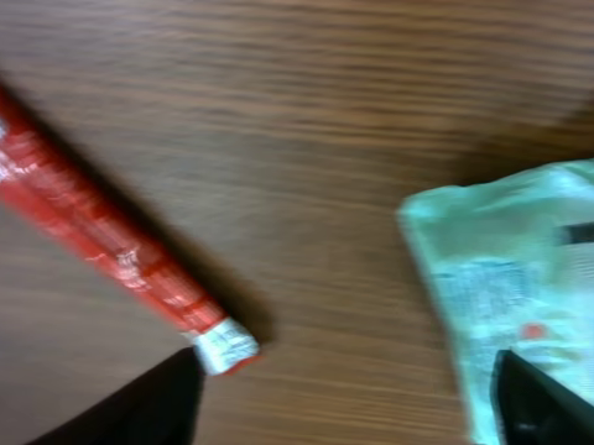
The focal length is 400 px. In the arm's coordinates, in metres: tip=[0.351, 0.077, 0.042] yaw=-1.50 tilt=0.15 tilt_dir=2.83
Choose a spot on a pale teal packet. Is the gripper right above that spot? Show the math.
Pale teal packet: pixel (578, 257)
Going straight down, the gripper lands at: (356, 239)
Gap right in the picture: about 0.063 m
Gap up in the picture: about 0.012 m (as if seen from straight overhead; perspective puts the point's pixel below the landing spot)
Picture right, in the arm's axes = (cos(yaw), sin(yaw)) = (cos(-1.50), sin(-1.50)) = (0.071, -0.997)
Picture up, in the arm's axes = (-sin(yaw), cos(yaw)) = (0.997, 0.071)
Move = gap right * picture right + gap up * picture up = 0.063 * (0.071, -0.997) + 0.012 * (0.997, 0.071) = (0.016, -0.062) m
Goal = tip + move = (0.351, 0.077) + (0.016, -0.062) = (0.367, 0.015) m
Distance to move = sqrt(0.016^2 + (-0.062)^2) = 0.064 m
Lined up (within 0.02 m)? 0.064 >= 0.02, so no
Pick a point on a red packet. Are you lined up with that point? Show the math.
Red packet: pixel (11, 165)
Going straight down, the gripper lands at: (356, 239)
Gap right in the picture: about -0.107 m
Gap up in the picture: about 0.029 m
Picture right, in the arm's axes = (cos(yaw), sin(yaw)) = (cos(-1.50), sin(-1.50)) = (0.071, -0.997)
Picture up, in the arm's axes = (-sin(yaw), cos(yaw)) = (0.997, 0.071)
Move = gap right * picture right + gap up * picture up = -0.107 * (0.071, -0.997) + 0.029 * (0.997, 0.071) = (0.021, 0.109) m
Goal = tip + move = (0.351, 0.077) + (0.021, 0.109) = (0.372, 0.186) m
Distance to move = sqrt(0.021^2 + 0.109^2) = 0.111 m
Lined up (within 0.02 m)? 0.111 >= 0.02, so no
